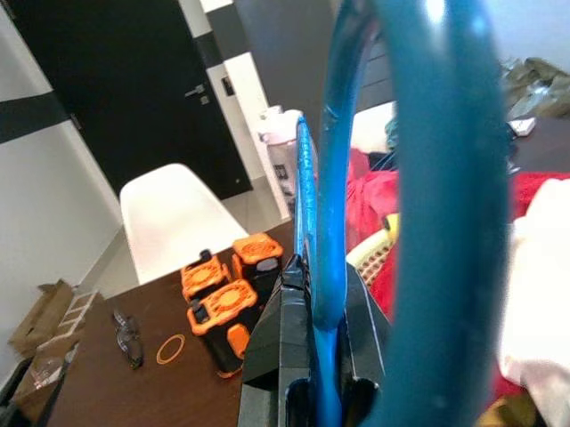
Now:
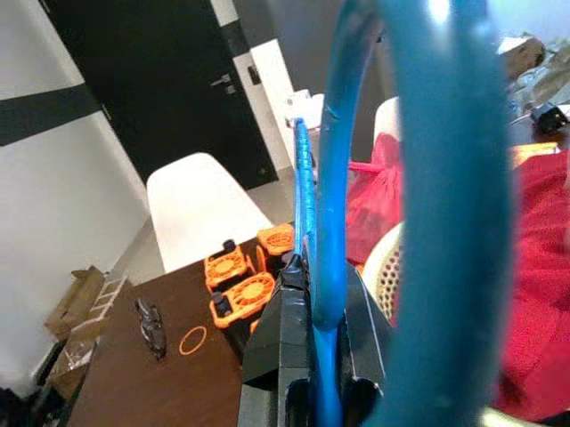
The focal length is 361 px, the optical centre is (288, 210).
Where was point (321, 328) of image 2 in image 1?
on the gripper
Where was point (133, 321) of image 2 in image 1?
[108, 333]
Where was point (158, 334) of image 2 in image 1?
[134, 344]
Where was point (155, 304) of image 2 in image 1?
[131, 315]
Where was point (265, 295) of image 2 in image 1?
[241, 302]
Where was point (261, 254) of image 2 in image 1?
[237, 263]
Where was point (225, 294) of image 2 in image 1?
[203, 302]
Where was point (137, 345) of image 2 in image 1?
[113, 357]
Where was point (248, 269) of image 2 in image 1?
[225, 277]
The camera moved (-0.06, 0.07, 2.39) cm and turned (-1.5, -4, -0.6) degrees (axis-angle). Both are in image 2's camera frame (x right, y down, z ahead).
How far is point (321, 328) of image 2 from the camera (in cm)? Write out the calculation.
Match in image 1: it moves with the camera, so can't triangulate
Depth by eye ≈ 7.1 cm
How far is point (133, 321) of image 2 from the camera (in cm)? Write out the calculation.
Match in image 1: (108, 333)
Lens distortion: small
With the camera's turn undone = (108, 333) rotated by (1.5, 4, 0.6) degrees = (139, 317)
Parallax in x = 139 - 133 = 6 px, too small to triangulate
Depth by eye ≈ 60.6 cm
